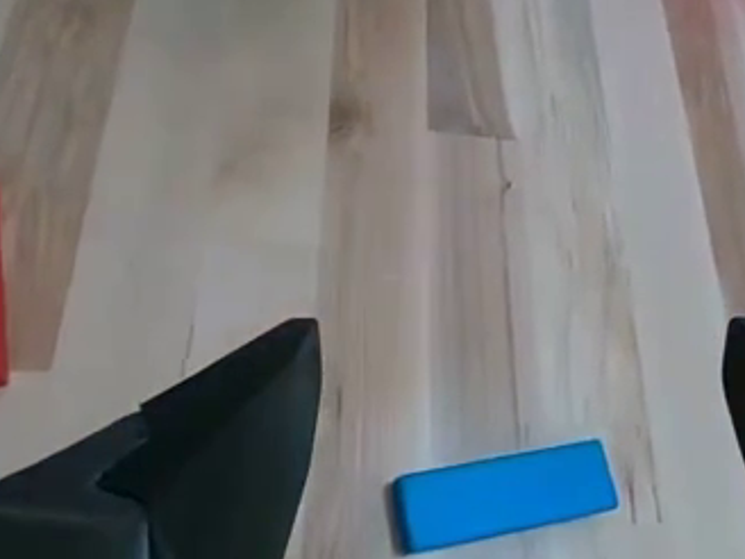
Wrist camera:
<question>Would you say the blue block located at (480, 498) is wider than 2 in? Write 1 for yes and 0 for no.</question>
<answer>0</answer>
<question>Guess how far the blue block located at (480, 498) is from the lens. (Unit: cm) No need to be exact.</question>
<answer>It's about 25 cm away.</answer>
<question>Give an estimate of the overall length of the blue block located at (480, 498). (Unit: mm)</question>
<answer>75 mm.</answer>
